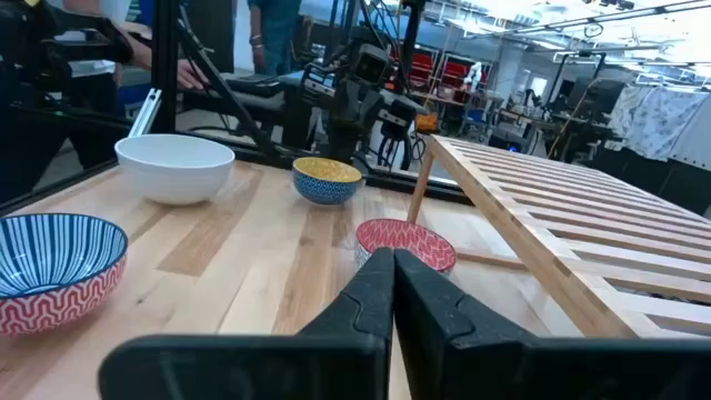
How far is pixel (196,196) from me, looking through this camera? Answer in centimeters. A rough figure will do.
49 cm
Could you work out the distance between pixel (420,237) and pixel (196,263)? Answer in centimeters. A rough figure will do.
26 cm
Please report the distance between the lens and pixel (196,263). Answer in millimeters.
391 mm
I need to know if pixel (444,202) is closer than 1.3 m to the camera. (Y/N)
Y
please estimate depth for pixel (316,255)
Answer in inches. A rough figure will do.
18 in
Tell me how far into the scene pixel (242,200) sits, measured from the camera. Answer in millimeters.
563 mm
